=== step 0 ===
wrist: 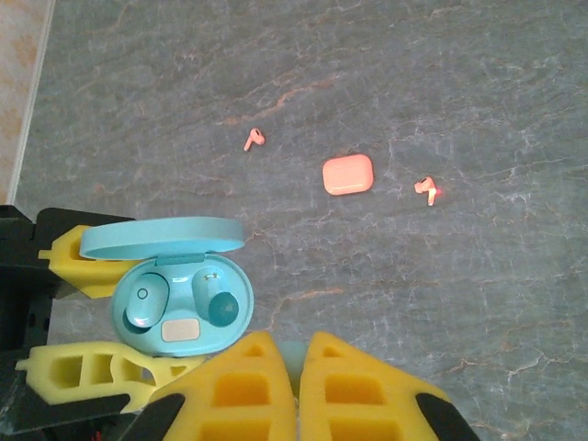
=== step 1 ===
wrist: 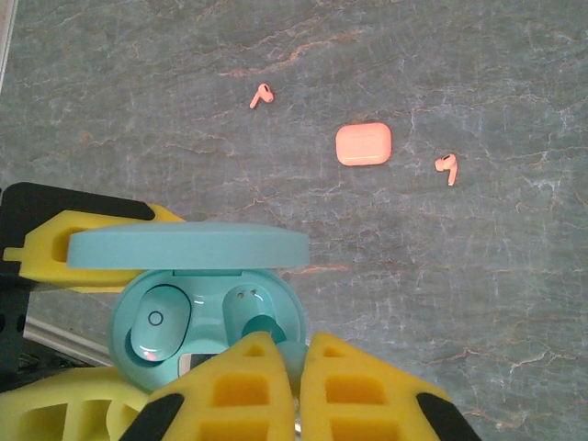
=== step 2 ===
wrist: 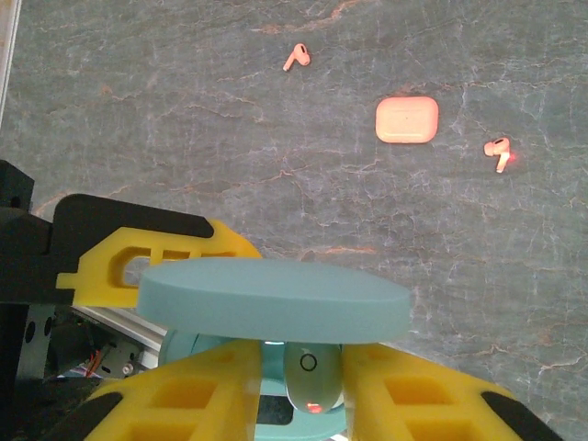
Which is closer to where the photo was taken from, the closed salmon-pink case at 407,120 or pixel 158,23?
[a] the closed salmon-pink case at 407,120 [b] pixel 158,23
a
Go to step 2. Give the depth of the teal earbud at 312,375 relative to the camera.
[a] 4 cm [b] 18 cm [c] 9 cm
c
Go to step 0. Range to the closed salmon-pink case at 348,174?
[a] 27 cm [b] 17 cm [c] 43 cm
c
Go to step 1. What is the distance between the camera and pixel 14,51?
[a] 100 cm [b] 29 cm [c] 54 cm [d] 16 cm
c
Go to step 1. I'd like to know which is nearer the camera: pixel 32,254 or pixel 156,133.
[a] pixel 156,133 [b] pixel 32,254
b
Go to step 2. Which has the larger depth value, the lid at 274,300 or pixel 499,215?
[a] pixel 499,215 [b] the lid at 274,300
a
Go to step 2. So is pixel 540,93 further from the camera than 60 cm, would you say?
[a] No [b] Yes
a
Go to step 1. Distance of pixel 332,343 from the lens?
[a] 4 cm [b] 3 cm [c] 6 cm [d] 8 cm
d
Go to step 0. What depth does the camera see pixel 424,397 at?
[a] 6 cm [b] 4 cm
a
